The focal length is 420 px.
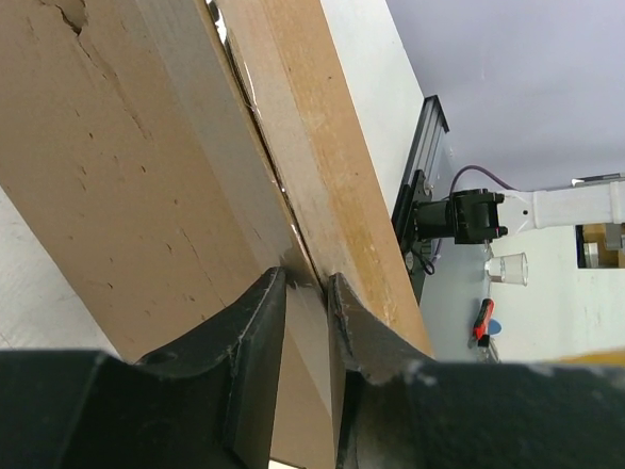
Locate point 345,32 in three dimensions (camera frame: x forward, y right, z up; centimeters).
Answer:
(55.2, 4.4, 26.8)

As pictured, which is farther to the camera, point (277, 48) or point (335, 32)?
point (335, 32)

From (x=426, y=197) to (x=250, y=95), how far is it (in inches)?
25.69

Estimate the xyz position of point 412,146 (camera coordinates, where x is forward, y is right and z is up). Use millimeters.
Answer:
(733, 176, 155)

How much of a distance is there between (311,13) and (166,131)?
0.228 feet

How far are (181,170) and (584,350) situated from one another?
2.602 m

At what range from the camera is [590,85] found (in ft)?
2.354

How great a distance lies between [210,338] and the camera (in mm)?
85

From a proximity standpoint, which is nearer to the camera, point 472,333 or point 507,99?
point 507,99

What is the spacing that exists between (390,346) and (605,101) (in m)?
0.861

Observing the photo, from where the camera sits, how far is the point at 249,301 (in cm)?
11.0

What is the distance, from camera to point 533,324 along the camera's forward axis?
235.9cm

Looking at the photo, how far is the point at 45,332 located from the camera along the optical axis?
236 mm

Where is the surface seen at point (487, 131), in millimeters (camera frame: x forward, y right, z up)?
(866, 366, 215)

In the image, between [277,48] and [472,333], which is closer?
[277,48]

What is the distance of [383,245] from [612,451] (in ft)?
0.540

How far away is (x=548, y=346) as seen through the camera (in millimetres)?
2265

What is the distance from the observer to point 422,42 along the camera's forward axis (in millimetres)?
769

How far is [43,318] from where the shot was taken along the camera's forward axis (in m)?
0.236

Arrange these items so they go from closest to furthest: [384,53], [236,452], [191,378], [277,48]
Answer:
[191,378]
[236,452]
[277,48]
[384,53]

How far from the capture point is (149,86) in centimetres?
14.5

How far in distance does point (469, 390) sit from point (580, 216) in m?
0.636

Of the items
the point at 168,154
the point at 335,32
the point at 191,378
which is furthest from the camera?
the point at 335,32
